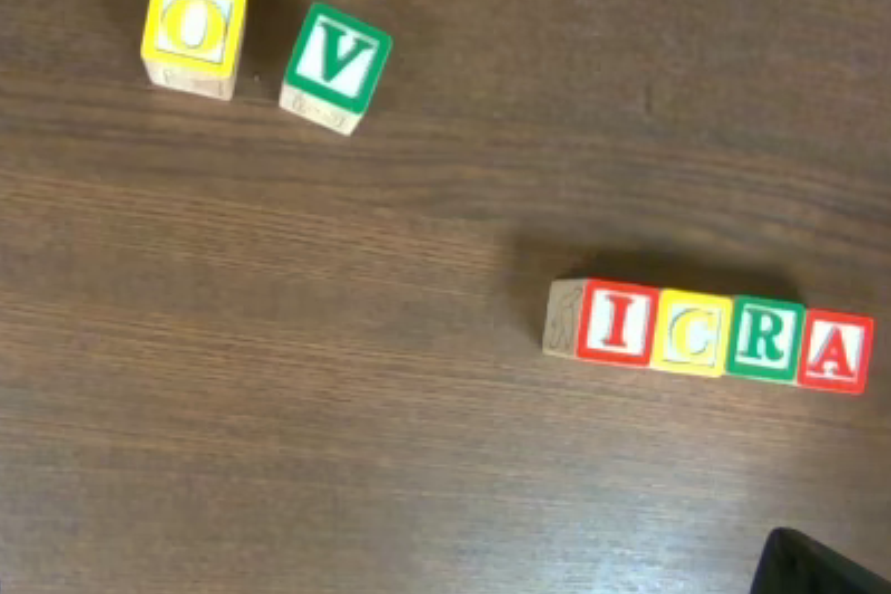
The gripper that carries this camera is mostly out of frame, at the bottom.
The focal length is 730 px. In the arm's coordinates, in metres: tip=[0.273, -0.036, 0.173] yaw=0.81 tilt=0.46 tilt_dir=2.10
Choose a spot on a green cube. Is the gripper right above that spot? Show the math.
Green cube: pixel (764, 349)
Spot straight below the gripper: (282, 413)
Gap right in the picture: about 0.181 m
Gap up in the picture: about 0.026 m
Picture right, in the arm's axes = (cos(yaw), sin(yaw)) = (cos(0.81), sin(0.81)) = (0.689, 0.724)
Picture up, in the arm's axes = (-sin(yaw), cos(yaw)) = (-0.724, 0.689)
Move = gap right * picture right + gap up * picture up = 0.181 * (0.689, 0.724) + 0.026 * (-0.724, 0.689) = (0.106, 0.149) m
Target = tip + move = (0.273, -0.036) + (0.106, 0.149) = (0.379, 0.113) m
Length of the move = sqrt(0.106^2 + 0.149^2) = 0.183 m
Lined up (within 0.02 m)? 0.183 >= 0.02, so no
